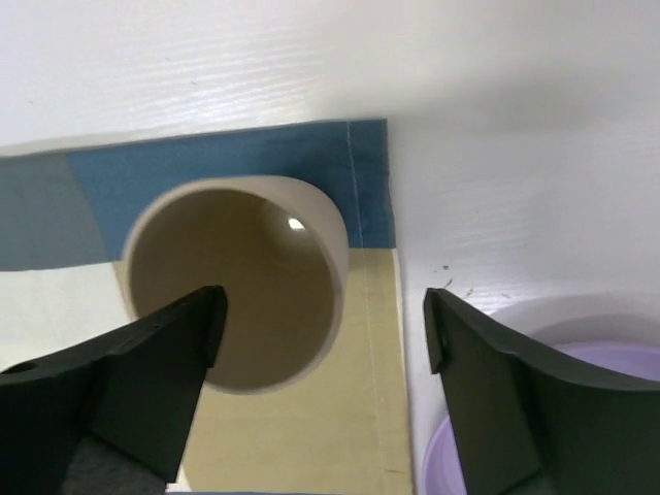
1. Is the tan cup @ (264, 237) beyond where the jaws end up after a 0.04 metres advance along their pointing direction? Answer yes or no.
Yes
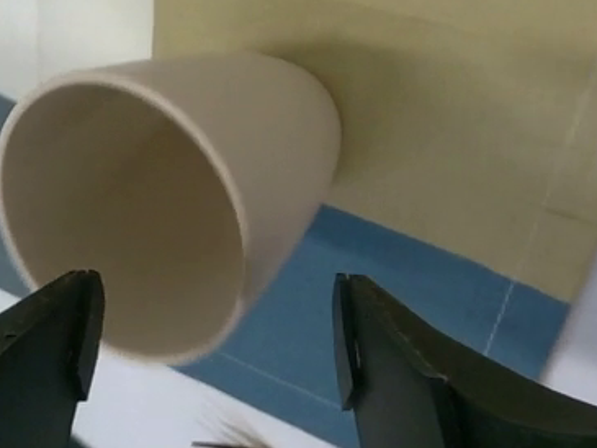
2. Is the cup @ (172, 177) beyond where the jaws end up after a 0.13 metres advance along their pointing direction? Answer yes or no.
No
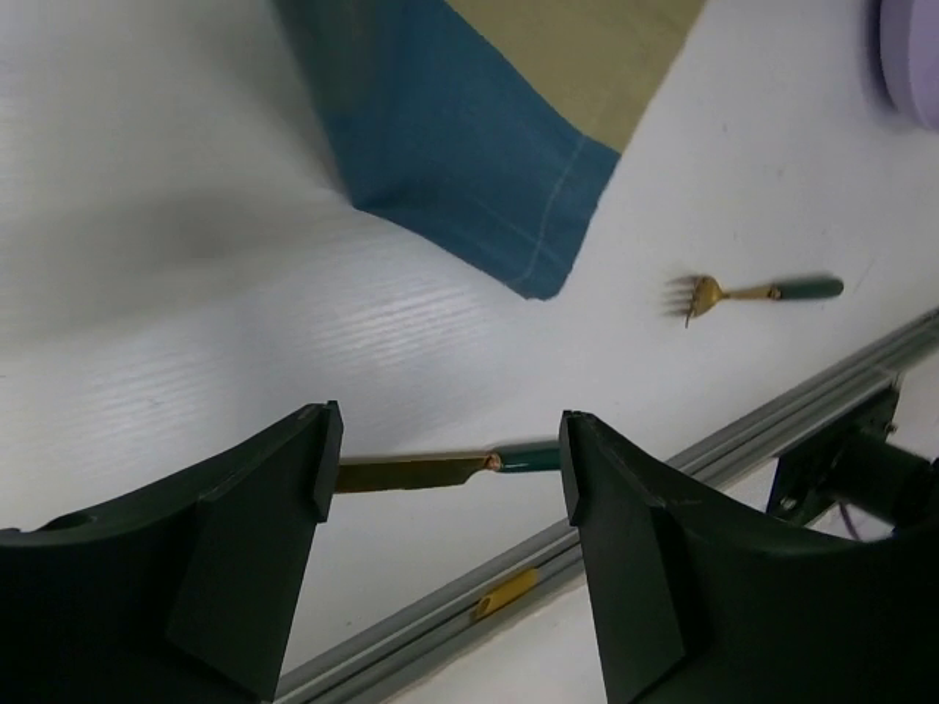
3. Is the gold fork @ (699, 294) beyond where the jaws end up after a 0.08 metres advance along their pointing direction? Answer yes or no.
Yes
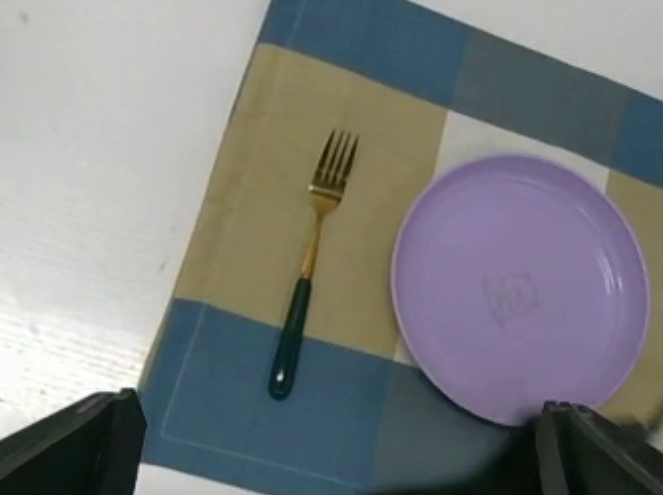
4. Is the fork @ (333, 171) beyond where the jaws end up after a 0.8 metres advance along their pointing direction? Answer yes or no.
No
